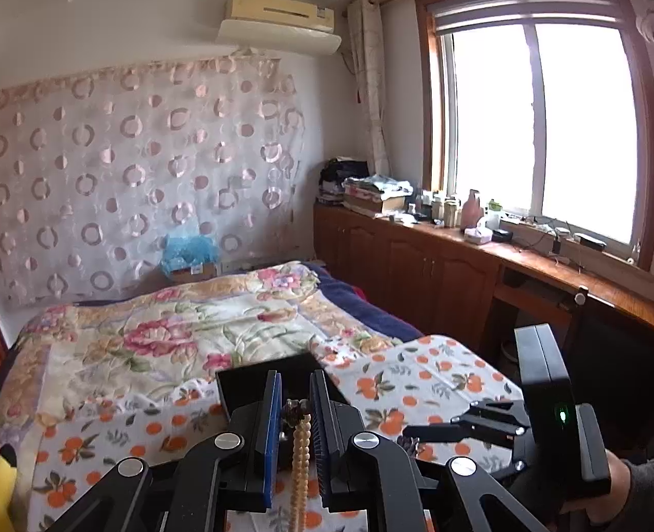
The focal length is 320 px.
How far is the spot at (x=437, y=325) from where the picture was taken?
[A] 34 cm [B] 16 cm [C] 74 cm [D] 161 cm
=> D
what depth is the spot at (x=198, y=42) at
[A] 63 cm [B] 162 cm [C] 101 cm [D] 39 cm
=> B
Distance from camera to the spot at (x=233, y=311) minus distance to the spot at (x=519, y=346): what is it?
[A] 29 cm [B] 105 cm [C] 200 cm [D] 55 cm
=> B
I'd like the distance from the camera to the spot at (x=146, y=341).
[A] 97 cm [B] 265 cm [C] 160 cm
=> A
